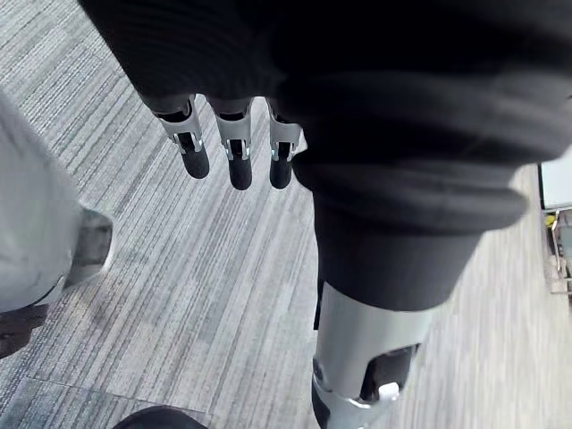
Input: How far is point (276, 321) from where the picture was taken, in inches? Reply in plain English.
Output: The distance between the lens and point (276, 321) is 21 in.
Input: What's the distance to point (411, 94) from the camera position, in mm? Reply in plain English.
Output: Seen from the camera, point (411, 94) lies at a depth of 47 mm.
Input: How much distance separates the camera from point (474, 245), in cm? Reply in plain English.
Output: Along the camera's viewing axis, point (474, 245) is 6 cm out.
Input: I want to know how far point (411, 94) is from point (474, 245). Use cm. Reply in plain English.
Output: The estimated distance from point (474, 245) to point (411, 94) is 4 cm.
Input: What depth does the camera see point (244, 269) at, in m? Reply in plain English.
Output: From where the picture was taken, point (244, 269) is about 0.51 m away.
